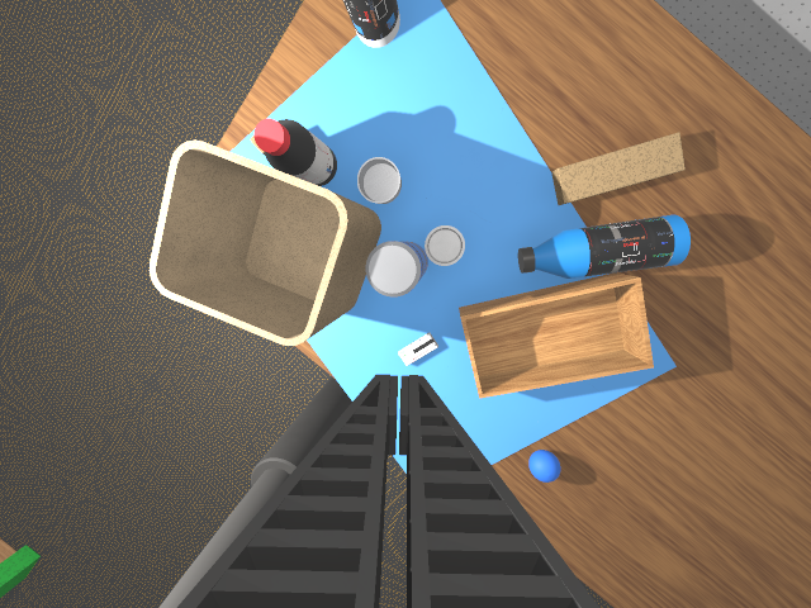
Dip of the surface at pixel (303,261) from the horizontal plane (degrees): 0 degrees
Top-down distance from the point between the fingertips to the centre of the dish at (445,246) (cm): 4.5 cm
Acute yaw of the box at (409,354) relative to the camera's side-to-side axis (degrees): 34 degrees
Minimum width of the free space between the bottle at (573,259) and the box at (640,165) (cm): 3.0 cm
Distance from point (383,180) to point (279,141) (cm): 14.0 cm
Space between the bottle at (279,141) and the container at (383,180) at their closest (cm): 3.6 cm
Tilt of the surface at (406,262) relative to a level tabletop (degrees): 1 degree
